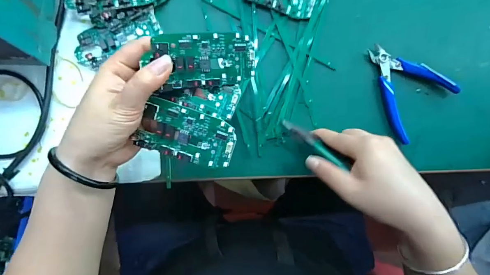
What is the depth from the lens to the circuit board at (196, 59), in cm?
25.8
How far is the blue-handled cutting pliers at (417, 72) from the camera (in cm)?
37.4
